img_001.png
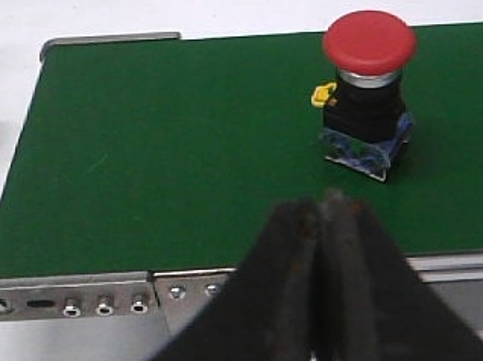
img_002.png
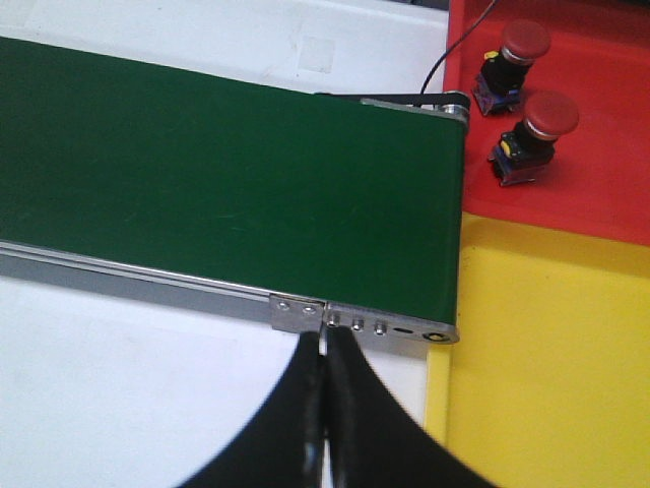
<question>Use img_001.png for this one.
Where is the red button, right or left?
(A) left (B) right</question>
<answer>B</answer>
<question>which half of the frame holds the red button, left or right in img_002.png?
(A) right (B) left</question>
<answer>A</answer>
